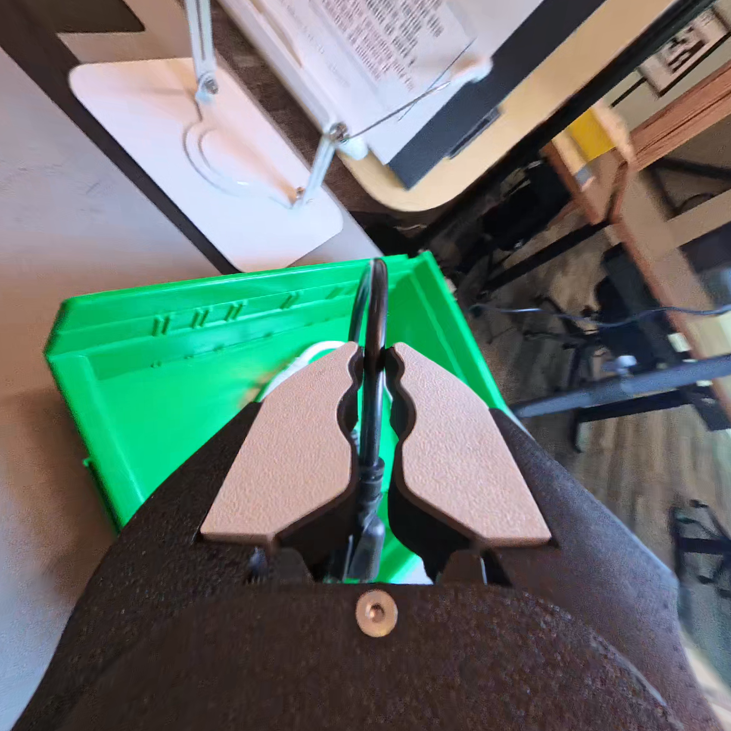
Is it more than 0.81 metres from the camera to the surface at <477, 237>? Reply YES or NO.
YES

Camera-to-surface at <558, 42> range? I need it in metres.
about 0.19 metres

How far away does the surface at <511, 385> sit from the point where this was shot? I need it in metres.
about 1.81 metres

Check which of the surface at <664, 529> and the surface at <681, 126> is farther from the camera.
the surface at <664, 529>

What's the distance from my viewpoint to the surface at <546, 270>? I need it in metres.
about 2.53 metres

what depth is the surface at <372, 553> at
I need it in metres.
about 0.14 metres

